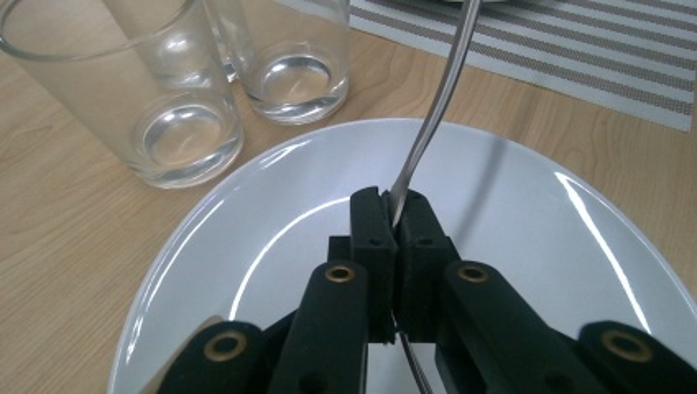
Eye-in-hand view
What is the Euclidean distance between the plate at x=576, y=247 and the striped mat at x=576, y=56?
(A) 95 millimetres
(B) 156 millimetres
(B)
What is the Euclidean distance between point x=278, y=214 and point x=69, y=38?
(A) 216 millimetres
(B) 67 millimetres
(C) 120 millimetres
(C)
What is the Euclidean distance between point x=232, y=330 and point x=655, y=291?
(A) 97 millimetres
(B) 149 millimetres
(B)
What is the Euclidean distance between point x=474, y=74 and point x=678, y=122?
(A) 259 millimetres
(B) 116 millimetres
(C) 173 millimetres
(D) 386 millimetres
(B)
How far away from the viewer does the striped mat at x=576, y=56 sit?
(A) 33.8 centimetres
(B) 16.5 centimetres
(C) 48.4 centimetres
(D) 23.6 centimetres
(D)
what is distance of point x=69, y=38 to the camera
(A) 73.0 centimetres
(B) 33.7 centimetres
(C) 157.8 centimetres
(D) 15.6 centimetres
(D)
